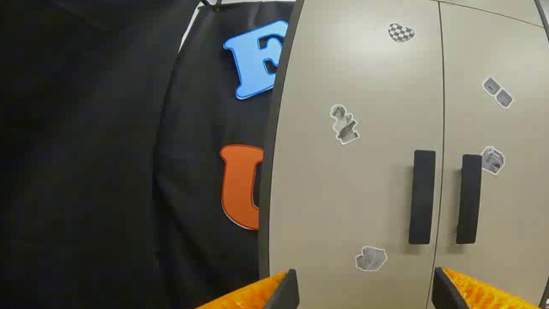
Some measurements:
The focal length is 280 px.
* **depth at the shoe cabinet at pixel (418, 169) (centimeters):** 31.1
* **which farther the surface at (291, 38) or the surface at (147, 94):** surface at (147, 94)
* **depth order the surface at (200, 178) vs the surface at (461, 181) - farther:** surface at (200, 178)
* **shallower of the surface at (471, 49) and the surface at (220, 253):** surface at (471, 49)
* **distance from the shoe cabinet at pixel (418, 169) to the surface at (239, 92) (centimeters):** 75.2
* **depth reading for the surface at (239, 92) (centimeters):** 93.9
